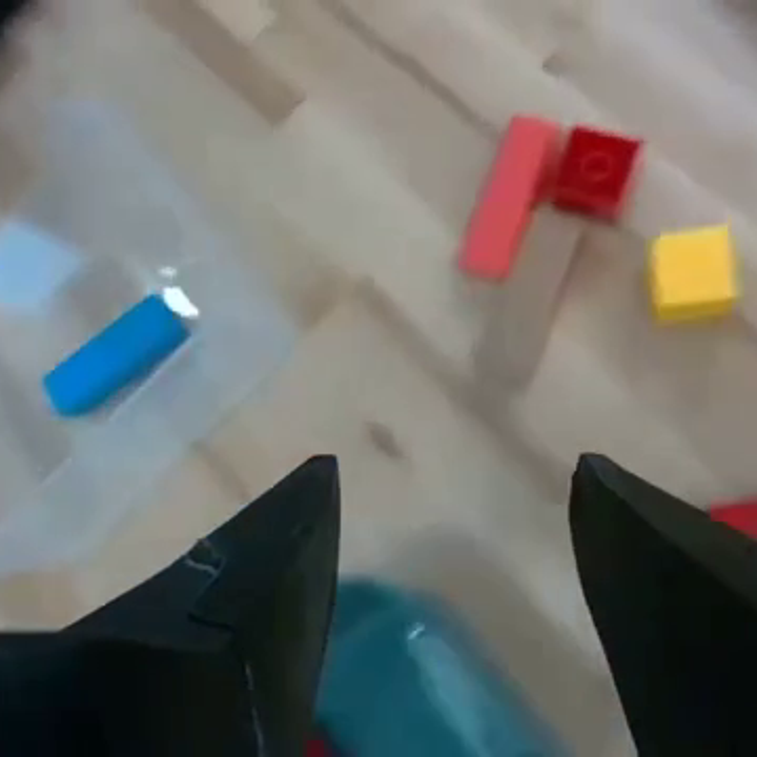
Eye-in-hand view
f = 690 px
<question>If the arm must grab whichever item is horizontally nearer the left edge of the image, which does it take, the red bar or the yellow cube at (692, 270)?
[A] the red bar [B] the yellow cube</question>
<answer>A</answer>
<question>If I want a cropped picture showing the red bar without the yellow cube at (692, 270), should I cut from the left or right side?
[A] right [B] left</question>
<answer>A</answer>
